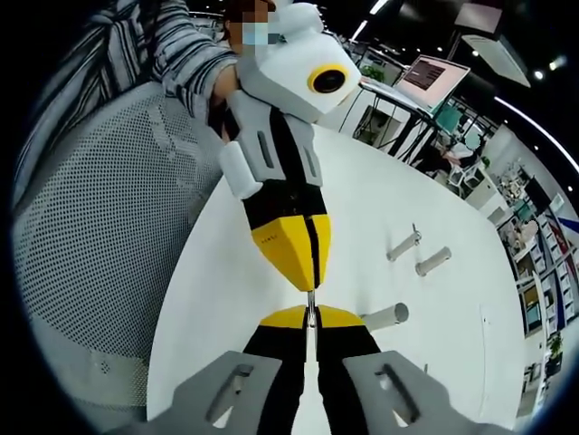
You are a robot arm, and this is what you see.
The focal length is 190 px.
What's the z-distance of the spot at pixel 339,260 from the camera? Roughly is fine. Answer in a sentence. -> The camera sees the spot at pixel 339,260 at a depth of 23 cm.
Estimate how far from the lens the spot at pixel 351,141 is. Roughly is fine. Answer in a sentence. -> The spot at pixel 351,141 appears at a camera distance of 46 cm.
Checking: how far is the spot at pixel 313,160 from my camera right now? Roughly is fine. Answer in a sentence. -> From the lens, the spot at pixel 313,160 is about 14 cm away.
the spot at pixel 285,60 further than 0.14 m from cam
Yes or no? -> No.
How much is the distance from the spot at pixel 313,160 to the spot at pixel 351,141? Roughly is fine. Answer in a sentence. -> The direct distance between the spot at pixel 313,160 and the spot at pixel 351,141 works out to 37 cm.
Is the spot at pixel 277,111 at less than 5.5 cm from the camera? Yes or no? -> No.
